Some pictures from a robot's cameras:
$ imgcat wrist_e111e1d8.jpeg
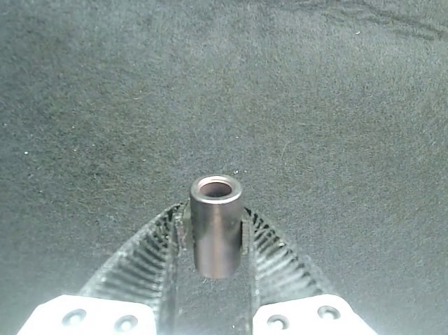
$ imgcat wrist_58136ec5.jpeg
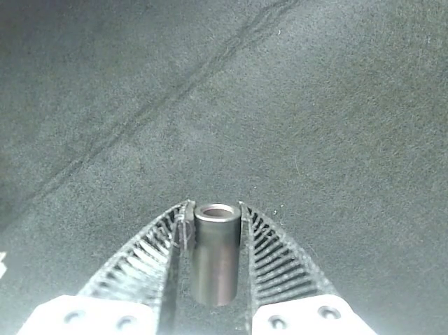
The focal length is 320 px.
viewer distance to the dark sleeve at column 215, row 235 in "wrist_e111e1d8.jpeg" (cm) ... 11.4
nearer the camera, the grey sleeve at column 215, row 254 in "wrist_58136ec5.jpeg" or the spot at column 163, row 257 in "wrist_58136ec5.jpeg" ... spot at column 163, row 257 in "wrist_58136ec5.jpeg"
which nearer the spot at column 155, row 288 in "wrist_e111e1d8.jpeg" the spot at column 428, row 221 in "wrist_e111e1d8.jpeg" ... spot at column 155, row 288 in "wrist_e111e1d8.jpeg"
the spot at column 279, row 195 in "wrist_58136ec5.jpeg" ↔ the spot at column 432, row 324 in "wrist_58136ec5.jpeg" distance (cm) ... 10.7
